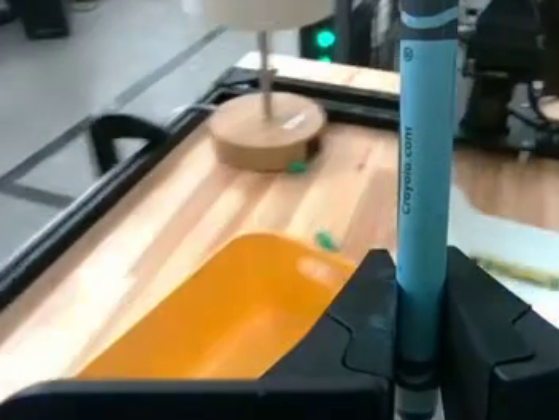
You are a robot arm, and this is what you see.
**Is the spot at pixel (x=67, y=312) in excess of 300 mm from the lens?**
Yes

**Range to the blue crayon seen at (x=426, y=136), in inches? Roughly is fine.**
3 in

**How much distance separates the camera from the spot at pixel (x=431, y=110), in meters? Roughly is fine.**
0.07 m

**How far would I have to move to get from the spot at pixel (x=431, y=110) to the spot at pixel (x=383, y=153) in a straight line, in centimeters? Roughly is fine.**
57 cm

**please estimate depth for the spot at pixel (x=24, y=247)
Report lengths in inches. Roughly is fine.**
20 in

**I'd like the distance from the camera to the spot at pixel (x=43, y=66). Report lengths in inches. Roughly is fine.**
119 in

